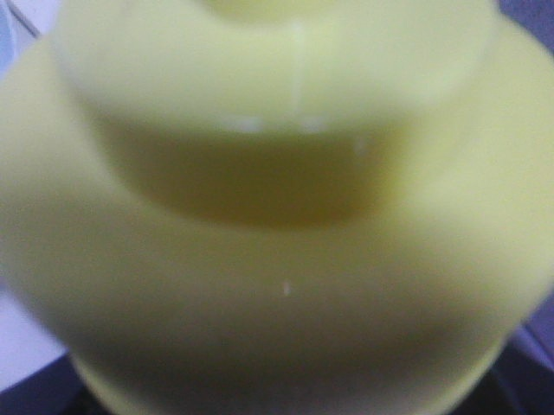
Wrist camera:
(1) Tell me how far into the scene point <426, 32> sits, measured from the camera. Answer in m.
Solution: 0.297
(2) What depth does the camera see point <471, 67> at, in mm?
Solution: 307
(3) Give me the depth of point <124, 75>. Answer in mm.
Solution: 292
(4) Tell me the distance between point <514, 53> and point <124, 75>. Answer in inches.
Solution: 10.7
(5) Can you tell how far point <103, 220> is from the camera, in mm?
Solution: 290
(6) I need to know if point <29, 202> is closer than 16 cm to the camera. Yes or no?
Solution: No
